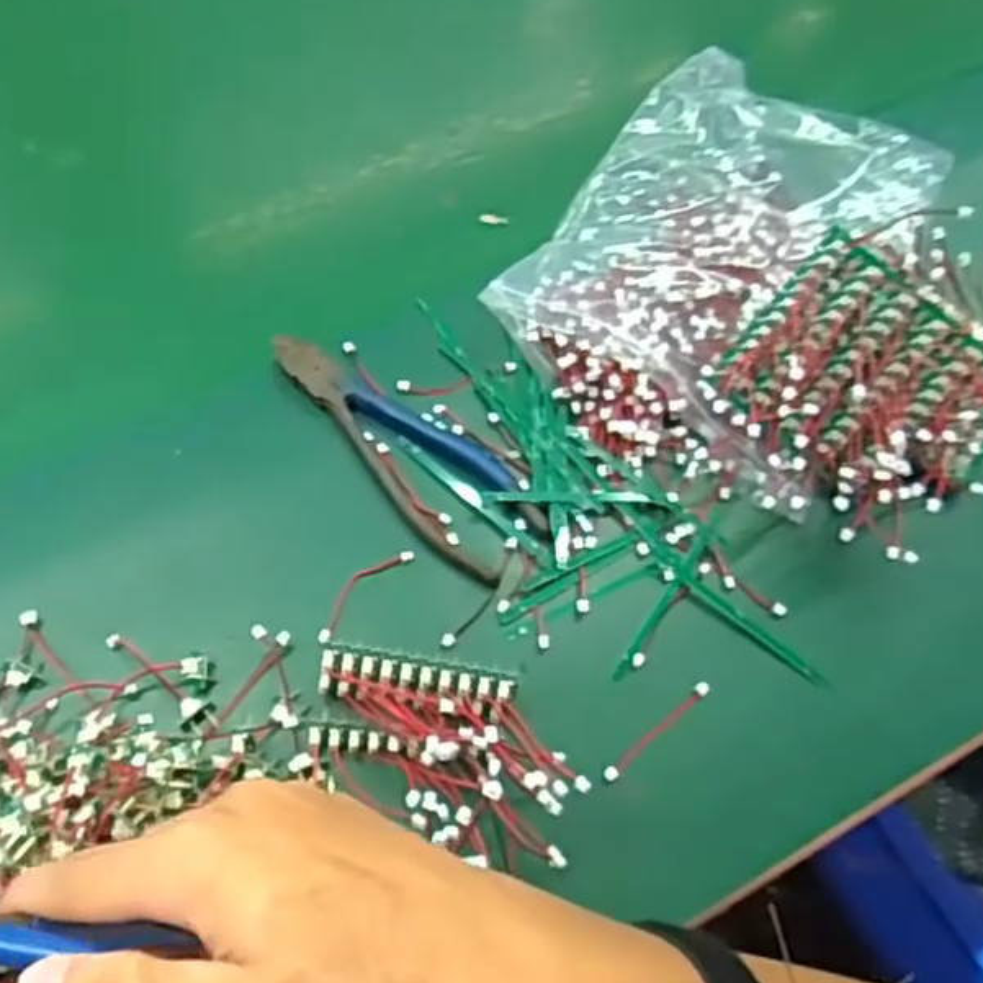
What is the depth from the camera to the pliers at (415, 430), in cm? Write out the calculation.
Edge pixels: (280, 335), (496, 586)
Physical span across the view ≈ 14.5 cm
Apparent span = √((496 - 280)² + (586 - 335)²) = 331 px
Focal length ≈ 1020 px
Depth = focal length × physical span / apparent span = 1020 × 14.5 / 331 = 44.7 cm
